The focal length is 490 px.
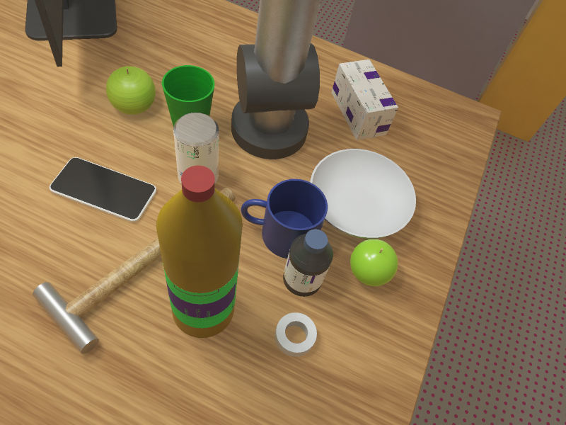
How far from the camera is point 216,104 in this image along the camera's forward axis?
0.919 metres

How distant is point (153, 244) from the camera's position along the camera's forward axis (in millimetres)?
720

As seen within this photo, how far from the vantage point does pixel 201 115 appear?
0.737m

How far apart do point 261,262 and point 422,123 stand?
17.39 inches

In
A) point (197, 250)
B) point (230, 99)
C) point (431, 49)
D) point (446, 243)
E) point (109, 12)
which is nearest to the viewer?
point (197, 250)

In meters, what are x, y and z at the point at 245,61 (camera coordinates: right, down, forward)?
(-0.056, -0.224, 0.733)

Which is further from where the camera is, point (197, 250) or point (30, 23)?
point (30, 23)

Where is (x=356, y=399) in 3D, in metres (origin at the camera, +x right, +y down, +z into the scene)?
(0.098, 0.250, 0.662)

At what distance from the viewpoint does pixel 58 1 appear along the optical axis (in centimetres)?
83.8

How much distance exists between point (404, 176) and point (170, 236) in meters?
0.474

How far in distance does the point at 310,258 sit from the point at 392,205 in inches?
9.44

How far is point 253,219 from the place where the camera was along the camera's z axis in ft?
2.499

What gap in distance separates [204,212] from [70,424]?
0.351 metres

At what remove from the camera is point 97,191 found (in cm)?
77.7

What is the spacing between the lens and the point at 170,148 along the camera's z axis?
0.851 metres

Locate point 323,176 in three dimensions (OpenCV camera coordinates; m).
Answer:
(0.069, -0.060, 0.831)

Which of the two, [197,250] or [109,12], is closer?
[197,250]

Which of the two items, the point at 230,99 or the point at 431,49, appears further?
the point at 431,49

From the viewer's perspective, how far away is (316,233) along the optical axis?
0.652 meters

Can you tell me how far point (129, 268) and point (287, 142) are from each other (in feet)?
1.098

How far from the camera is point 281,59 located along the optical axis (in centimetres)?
70.4

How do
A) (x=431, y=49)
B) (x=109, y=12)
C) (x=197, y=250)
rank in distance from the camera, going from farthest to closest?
(x=431, y=49)
(x=109, y=12)
(x=197, y=250)

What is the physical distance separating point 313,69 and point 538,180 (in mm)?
1716
